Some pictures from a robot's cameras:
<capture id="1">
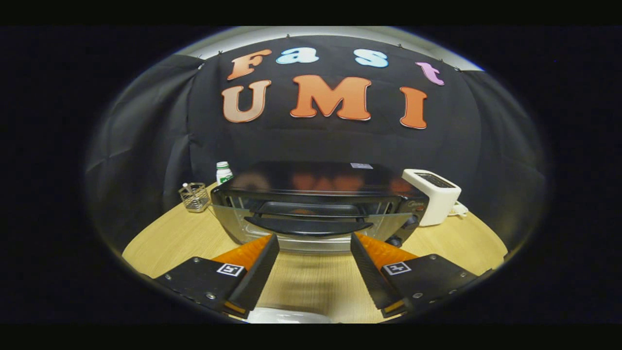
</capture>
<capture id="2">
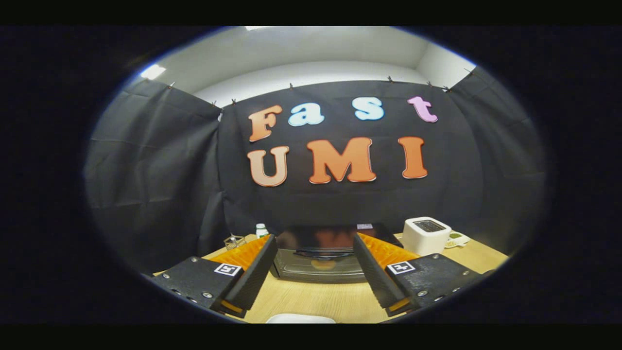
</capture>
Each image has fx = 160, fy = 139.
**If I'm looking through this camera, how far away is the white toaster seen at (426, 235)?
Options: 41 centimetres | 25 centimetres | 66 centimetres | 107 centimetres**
41 centimetres

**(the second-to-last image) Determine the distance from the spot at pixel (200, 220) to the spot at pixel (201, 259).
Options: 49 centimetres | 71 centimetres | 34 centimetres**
49 centimetres

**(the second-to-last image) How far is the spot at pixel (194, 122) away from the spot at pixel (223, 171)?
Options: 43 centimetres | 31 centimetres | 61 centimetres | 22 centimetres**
61 centimetres

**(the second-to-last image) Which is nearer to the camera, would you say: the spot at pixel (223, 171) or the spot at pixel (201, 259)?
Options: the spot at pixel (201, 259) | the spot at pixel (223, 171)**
the spot at pixel (201, 259)

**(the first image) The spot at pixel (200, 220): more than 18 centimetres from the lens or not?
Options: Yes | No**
Yes

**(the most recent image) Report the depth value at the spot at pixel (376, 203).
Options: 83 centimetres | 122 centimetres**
83 centimetres

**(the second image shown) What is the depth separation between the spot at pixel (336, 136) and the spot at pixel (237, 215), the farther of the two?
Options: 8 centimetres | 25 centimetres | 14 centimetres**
14 centimetres

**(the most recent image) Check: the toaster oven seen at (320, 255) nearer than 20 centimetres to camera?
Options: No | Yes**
No

